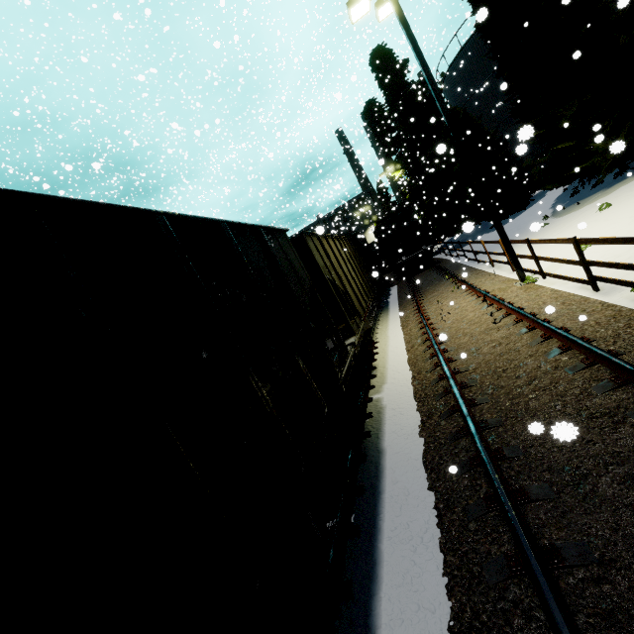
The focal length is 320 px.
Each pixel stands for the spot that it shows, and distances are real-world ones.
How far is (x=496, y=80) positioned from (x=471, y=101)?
2.73m

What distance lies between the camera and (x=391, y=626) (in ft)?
9.50

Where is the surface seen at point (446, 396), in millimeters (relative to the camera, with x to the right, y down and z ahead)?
(2460, 1517, 6031)

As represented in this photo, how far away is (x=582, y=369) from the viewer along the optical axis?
15.8ft

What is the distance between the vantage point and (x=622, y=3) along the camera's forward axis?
4.79m

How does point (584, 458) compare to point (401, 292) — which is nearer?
point (584, 458)

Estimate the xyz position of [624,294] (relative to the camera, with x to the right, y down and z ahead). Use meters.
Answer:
(6.31, -0.46, 6.50)

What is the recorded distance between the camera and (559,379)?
488 cm

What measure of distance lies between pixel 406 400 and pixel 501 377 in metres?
1.92

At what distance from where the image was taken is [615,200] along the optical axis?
11281 millimetres

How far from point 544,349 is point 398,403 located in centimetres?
291

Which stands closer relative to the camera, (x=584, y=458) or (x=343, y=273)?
(x=584, y=458)

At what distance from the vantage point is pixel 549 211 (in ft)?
54.1

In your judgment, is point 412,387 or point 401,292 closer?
point 412,387

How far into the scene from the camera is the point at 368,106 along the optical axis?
3108 centimetres

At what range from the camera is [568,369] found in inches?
197

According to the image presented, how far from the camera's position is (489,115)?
955 inches

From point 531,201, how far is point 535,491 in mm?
24063

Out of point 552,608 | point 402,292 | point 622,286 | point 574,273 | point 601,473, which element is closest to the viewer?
point 552,608

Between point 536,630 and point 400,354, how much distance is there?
24.6ft

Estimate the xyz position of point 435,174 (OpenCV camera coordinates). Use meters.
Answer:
(9.45, -11.34, 25.30)

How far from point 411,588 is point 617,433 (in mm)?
2830

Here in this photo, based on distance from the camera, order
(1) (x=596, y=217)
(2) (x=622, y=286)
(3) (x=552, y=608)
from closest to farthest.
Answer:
(3) (x=552, y=608) < (2) (x=622, y=286) < (1) (x=596, y=217)
